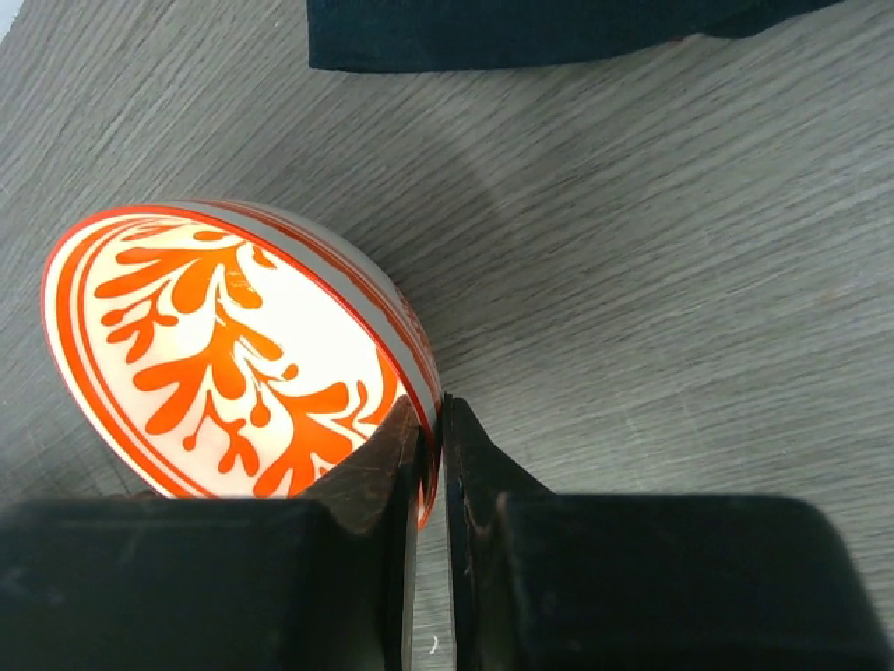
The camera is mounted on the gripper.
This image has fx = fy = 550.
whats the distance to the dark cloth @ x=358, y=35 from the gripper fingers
10.2 centimetres
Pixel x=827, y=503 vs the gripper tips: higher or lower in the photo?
lower
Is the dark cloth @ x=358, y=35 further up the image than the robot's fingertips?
yes
